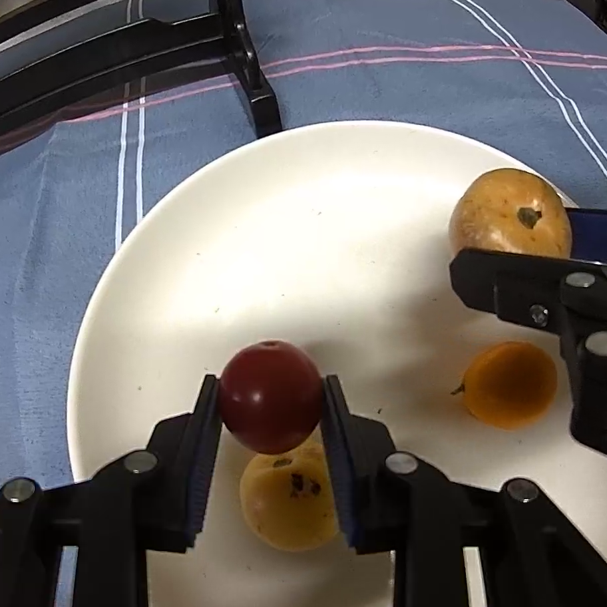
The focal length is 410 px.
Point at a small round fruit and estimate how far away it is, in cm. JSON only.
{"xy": [270, 386], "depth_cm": 10.5}
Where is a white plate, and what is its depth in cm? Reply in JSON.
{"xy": [311, 235], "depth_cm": 19.2}
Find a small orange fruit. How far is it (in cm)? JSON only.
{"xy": [507, 389], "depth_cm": 12.8}
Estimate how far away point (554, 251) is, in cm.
10.4
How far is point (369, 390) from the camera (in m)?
0.16
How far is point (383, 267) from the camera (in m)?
0.18
